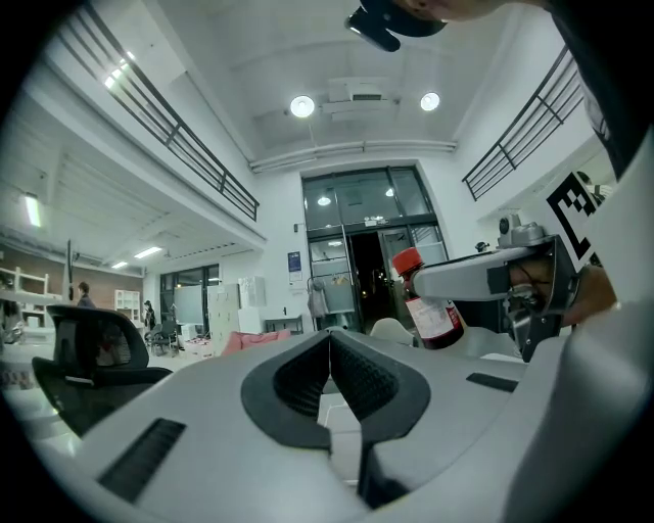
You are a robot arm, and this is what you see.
Pixel (213,207) vs pixel (370,319): is the first one nearer the camera? (Y/N)
Answer: Y.
what depth is pixel (340,302) at
Tell me briefly.
Answer: Maybe 3.52 m.
Distance, pixel (229,141) to pixel (213,207)? Tell me briefly.
Answer: It comes to 2.20 m.
What's the 3D distance pixel (340,302) to pixel (338,236)? Tell me briefly.
Answer: 1.63 m or so.
What's the z-distance of pixel (338,236) from the camera? Tell me briefly.
Answer: It's about 3.85 m away.
